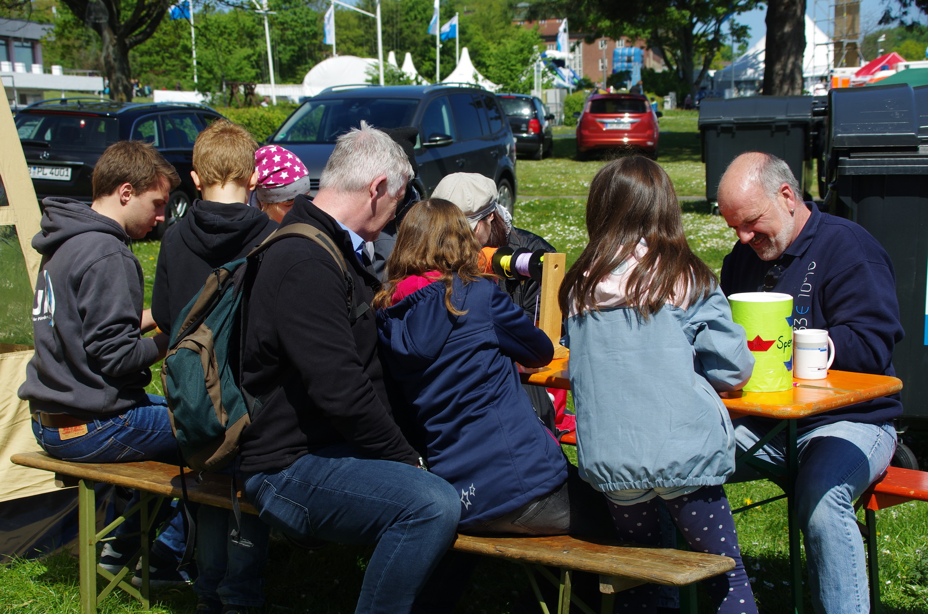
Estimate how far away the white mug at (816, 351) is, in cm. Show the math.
Opposite edges: (813, 329), (813, 379)
Physical size ≈ 16.5 cm
Size in the image = 379 - 329 = 50 px
Focal length ≈ 750 px
Distance = focal length · physical size / size in the image = 750 · 16.5 / 50 = 247.5 cm
